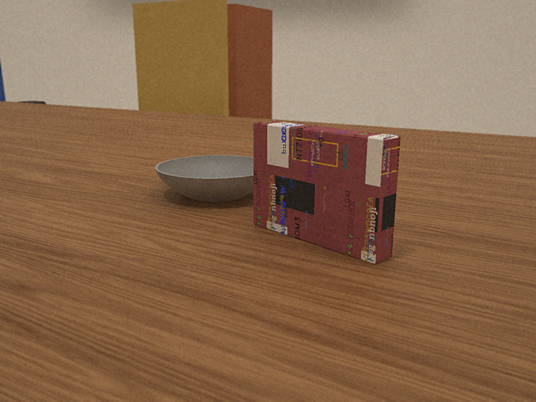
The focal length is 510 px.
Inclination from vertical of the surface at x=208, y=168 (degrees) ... 43
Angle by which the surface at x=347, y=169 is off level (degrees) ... 90
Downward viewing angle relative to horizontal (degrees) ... 15
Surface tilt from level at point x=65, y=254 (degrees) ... 0
